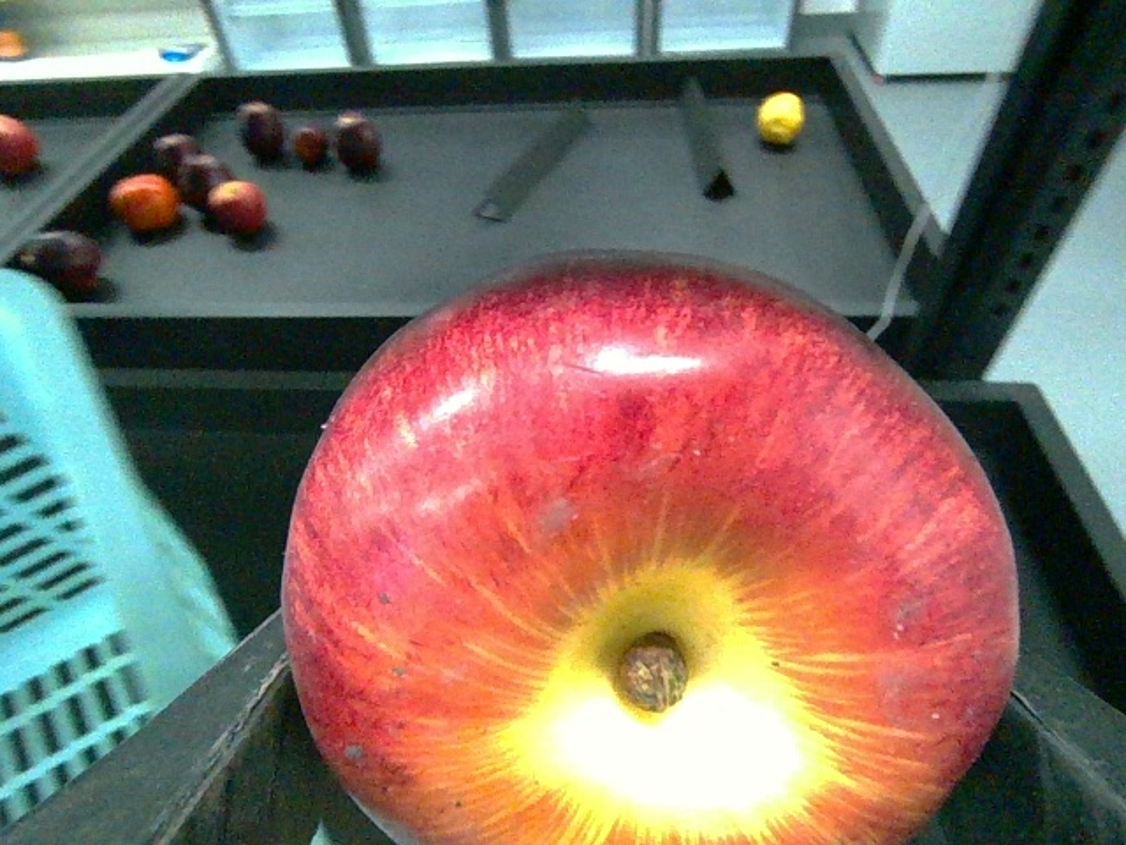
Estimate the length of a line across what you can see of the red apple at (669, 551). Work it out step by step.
True span ≈ 6.7 cm
Opposite edges: (287, 551), (1012, 551)
Apparent span = 1012 - 287 = 725 px
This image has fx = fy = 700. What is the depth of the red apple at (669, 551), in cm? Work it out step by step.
Distance = focal length * true span / apparent span = 700 * 6.7 / 725 = 6.5 cm
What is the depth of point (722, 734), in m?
0.065
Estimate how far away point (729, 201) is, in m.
0.987
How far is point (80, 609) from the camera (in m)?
0.369
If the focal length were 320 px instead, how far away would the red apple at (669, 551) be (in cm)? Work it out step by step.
Distance = focal length * true span / apparent span = 320 * 6.7 / 725 = 3.0 cm
